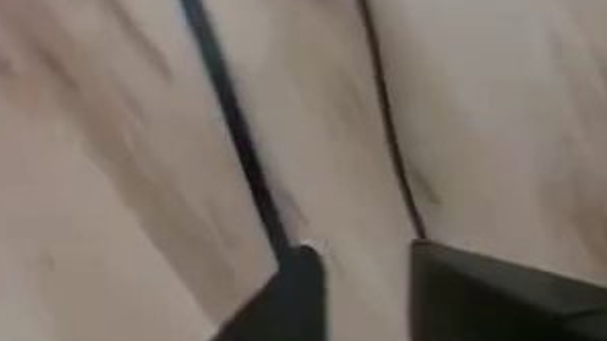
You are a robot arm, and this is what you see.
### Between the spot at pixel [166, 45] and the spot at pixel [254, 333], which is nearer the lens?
the spot at pixel [254, 333]

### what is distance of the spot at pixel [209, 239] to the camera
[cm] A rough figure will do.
18 centimetres

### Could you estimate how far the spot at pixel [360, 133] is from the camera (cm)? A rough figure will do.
16 centimetres

